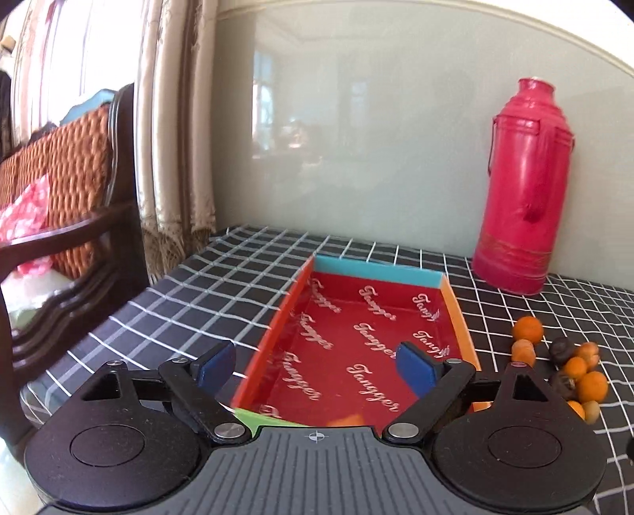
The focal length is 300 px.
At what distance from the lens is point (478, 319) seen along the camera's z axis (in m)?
0.35

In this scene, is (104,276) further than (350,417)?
Yes

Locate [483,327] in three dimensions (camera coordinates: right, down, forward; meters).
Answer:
(0.216, 0.071, 0.334)

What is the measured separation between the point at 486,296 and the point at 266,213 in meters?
0.48

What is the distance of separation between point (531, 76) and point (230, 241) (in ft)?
2.31

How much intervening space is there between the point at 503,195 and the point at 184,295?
50.0 cm

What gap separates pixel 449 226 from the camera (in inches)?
21.50

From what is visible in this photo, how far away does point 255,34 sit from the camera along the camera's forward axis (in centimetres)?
49.6

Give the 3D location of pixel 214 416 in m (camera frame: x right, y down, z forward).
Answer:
(-0.026, 0.036, 0.065)

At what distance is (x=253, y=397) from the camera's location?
0.19 meters

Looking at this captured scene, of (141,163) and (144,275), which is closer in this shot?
(141,163)

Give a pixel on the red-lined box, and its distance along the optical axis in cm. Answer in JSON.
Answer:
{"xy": [369, 341], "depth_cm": 30.6}

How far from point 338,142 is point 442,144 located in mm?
206

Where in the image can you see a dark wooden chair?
(79,246)

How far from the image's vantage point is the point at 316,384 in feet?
0.82

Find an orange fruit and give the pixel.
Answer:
(347, 420)

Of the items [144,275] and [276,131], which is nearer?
[276,131]

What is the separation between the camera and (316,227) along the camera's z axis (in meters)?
0.64

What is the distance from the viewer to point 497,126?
1.233ft

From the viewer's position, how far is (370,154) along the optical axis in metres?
0.54
